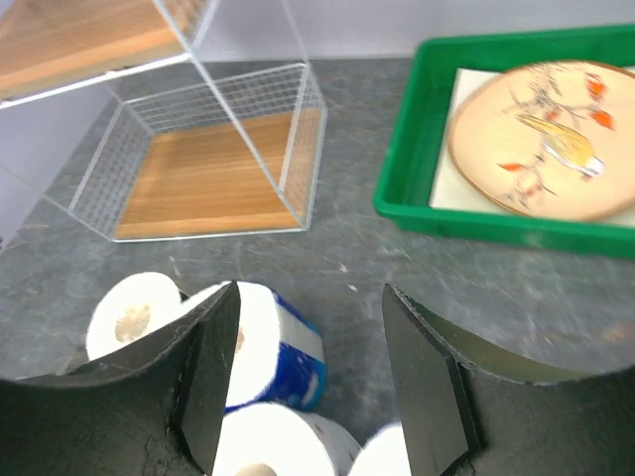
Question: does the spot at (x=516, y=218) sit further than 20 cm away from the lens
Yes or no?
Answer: yes

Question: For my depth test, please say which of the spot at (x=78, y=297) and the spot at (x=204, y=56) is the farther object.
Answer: Farther: the spot at (x=204, y=56)

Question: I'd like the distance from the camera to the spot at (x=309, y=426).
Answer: Its depth is about 25.0 cm.

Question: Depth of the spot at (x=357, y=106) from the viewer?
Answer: The depth is 53.2 cm.

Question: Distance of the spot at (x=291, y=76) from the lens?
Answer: Approximately 60.9 cm.

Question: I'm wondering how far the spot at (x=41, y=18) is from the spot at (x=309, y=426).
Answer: It's about 43.9 cm.

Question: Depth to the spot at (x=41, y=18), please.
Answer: It's roughly 36.9 cm from the lens.

